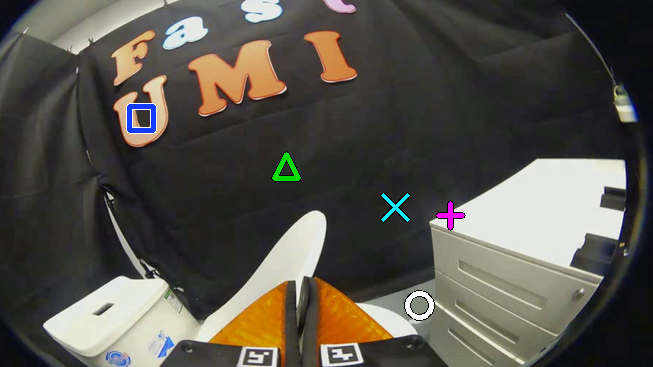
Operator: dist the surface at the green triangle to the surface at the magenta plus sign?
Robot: 70.2 centimetres
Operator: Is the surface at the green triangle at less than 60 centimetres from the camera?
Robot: no
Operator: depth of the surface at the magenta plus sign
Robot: 48.7 centimetres
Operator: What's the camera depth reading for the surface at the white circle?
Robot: 108.3 centimetres
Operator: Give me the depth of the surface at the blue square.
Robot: 83.6 centimetres
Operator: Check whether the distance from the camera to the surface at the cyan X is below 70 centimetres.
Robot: no
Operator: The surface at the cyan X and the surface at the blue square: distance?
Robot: 132.8 centimetres
